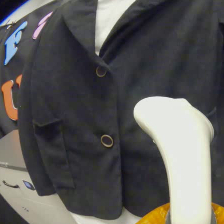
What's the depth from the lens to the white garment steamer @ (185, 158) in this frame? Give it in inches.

Somewhere near 3.9 inches.

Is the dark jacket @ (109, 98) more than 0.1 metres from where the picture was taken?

yes

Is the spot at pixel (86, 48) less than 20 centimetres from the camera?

no

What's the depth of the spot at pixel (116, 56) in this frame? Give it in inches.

Roughly 10.2 inches from the viewpoint.

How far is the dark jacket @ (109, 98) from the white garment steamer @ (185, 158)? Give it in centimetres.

Straight line: 17.9 centimetres.

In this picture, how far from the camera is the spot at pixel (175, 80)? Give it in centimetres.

Around 23.2 centimetres.

